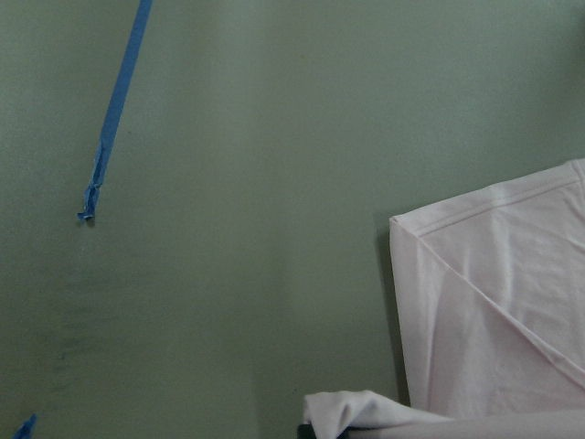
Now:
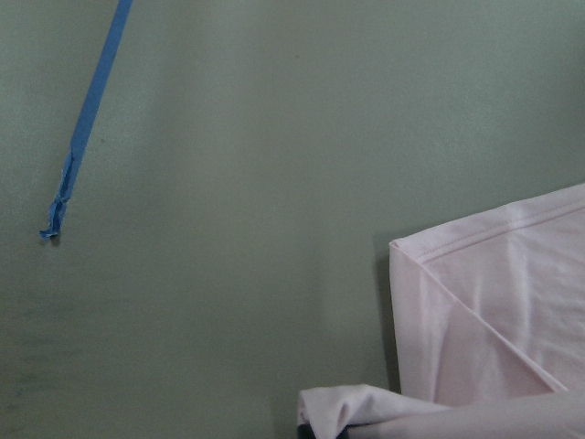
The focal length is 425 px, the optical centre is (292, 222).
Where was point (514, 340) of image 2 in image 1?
[498, 302]
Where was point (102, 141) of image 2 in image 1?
[129, 133]
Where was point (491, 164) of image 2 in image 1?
[476, 150]
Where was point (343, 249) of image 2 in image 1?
[347, 225]
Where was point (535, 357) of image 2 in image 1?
[517, 316]
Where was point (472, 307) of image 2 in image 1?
[462, 274]
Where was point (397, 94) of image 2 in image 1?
[392, 90]
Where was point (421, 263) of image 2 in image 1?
[418, 236]
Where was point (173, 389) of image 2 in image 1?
[201, 348]
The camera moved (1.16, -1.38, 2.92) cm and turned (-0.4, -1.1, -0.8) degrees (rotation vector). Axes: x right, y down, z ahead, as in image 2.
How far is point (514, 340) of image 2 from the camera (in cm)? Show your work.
Same point in image 1: (498, 302)
Lens distortion: small
With the camera's turn undone = (498, 302) rotated by (0.4, 1.1, 0.8) degrees = (507, 303)
Parallax in y = 303 - 340 = -37 px
Pixels from centre = 303 - 222 = 81 px
Depth = (focal length * move down - pixels from centre * move ahead) / parallax = (425 * (-1.38) - 81 * 2.92) / (-37) = (-586.5 - 236.52) / (-37) = -823.02 / (-37) = 22.2 cm
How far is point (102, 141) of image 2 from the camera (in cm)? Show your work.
Same point in image 1: (129, 133)
Lens distortion: small
With the camera's turn undone = (129, 133) rotated by (0.4, 1.1, 0.8) degrees = (139, 128)
Parallax in x = 139 - 102 = 37 px
Pixels from centre = 139 - 292 = -153 px
Depth = (focal length * move right - pixels from centre * move ahead) / parallax = (425 * 1.16 - (-153) * 2.92) / 37 = (493 - (-446.76)) / 37 = 939.76 / 37 = 25.4 cm
